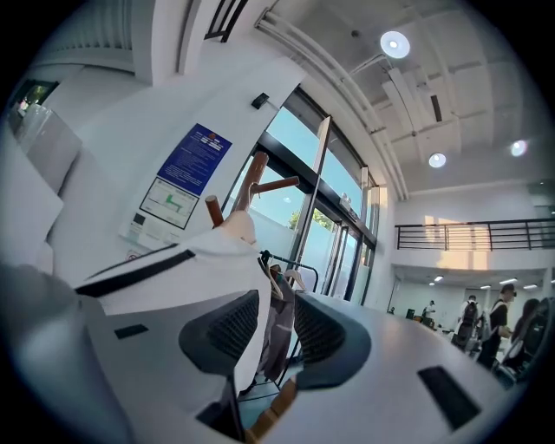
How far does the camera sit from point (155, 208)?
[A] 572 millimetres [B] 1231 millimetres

A

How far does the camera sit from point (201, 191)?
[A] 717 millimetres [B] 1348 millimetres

A

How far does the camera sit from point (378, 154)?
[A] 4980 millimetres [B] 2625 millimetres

B

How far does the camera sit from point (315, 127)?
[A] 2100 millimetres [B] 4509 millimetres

A

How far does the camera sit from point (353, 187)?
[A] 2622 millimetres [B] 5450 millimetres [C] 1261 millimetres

A

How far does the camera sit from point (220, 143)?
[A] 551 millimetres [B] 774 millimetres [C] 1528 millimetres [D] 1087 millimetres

B

